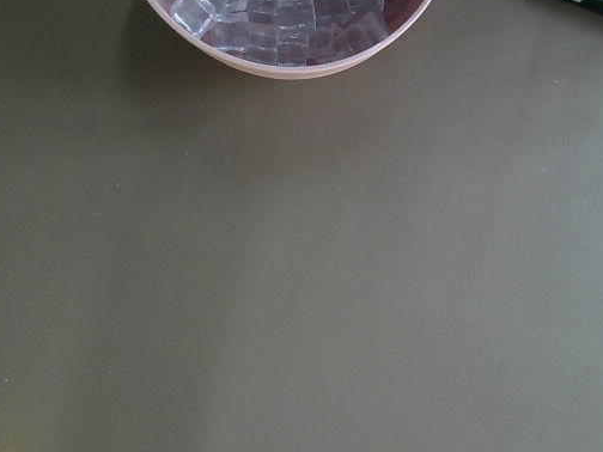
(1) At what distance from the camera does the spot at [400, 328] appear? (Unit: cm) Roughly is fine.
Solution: Approximately 40 centimetres.
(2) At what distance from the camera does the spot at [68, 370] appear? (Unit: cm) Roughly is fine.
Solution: Approximately 40 centimetres.
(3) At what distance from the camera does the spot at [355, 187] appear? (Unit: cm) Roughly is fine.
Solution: Approximately 40 centimetres.
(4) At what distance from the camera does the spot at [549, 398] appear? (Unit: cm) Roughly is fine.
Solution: Approximately 40 centimetres.
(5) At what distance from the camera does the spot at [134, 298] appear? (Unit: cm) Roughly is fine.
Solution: Approximately 40 centimetres.
